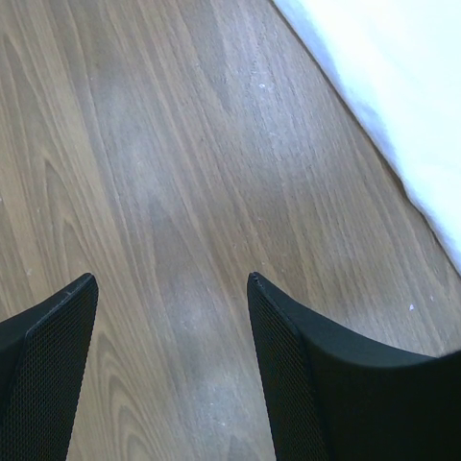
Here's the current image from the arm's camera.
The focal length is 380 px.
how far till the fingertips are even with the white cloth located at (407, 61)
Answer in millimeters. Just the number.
110

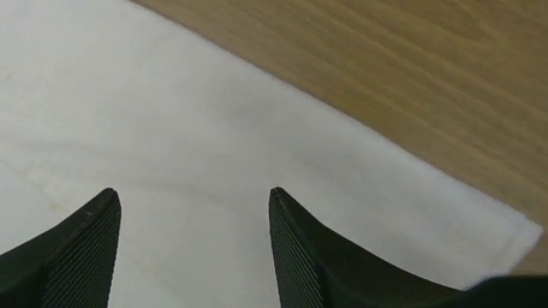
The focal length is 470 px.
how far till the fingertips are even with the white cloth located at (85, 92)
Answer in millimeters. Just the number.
115

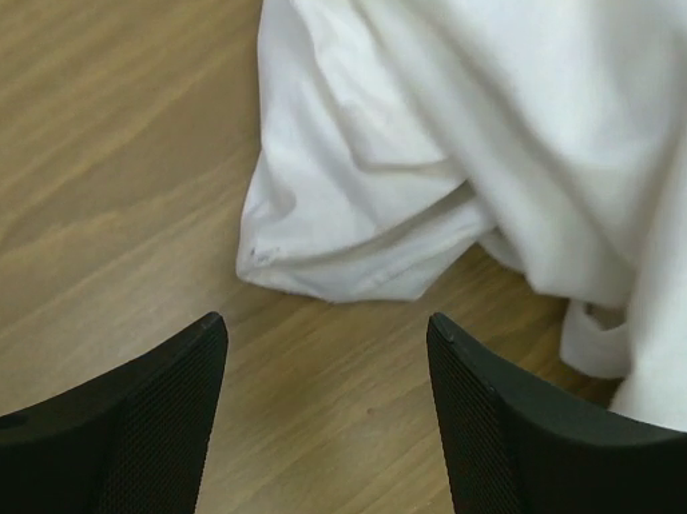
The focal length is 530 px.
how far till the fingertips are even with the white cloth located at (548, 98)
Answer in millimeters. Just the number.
59

